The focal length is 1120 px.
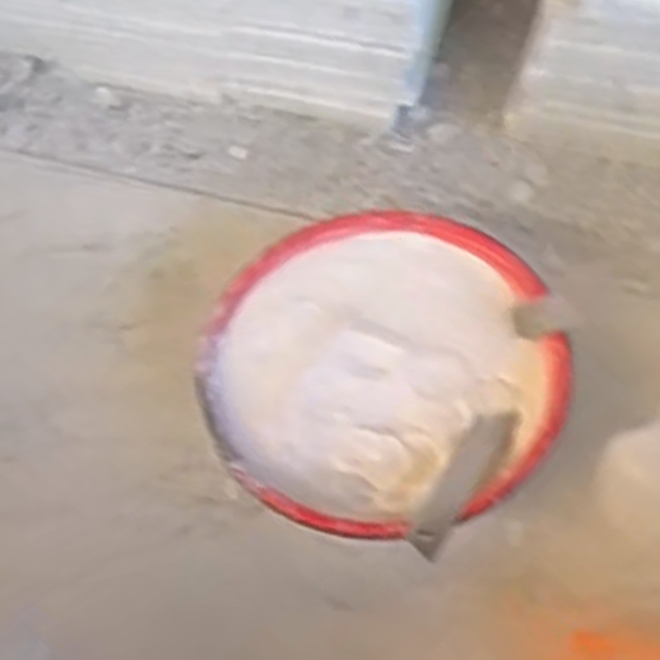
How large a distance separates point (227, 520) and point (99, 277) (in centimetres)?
16.1

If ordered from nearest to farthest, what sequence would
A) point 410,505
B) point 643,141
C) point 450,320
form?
point 410,505 → point 450,320 → point 643,141

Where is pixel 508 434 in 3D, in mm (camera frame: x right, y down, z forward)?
(81, 48, 507)

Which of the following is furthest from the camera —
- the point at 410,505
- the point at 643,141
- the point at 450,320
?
the point at 643,141

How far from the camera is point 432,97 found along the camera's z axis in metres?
0.664

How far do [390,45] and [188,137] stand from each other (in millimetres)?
133

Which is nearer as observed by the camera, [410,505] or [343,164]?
[410,505]

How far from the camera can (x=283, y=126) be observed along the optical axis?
67.0 cm

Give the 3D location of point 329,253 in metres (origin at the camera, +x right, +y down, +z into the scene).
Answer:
(0.000, -0.037, 0.553)

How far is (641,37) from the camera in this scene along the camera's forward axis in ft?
1.848

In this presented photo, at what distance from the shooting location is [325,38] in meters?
0.627

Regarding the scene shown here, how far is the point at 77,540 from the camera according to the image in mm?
538

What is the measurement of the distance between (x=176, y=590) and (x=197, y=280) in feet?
0.545

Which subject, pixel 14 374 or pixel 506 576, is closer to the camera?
pixel 506 576

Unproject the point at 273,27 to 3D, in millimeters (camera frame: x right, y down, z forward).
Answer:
(-31, -167, 632)

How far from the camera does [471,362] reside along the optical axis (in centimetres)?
53.2

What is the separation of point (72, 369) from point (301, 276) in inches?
5.12

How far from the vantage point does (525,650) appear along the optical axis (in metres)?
0.477

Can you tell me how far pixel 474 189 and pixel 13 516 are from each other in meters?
0.306

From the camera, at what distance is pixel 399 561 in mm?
516

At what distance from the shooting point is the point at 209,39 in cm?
65.6

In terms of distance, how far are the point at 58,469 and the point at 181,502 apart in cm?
6.3

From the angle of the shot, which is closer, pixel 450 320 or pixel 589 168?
pixel 450 320
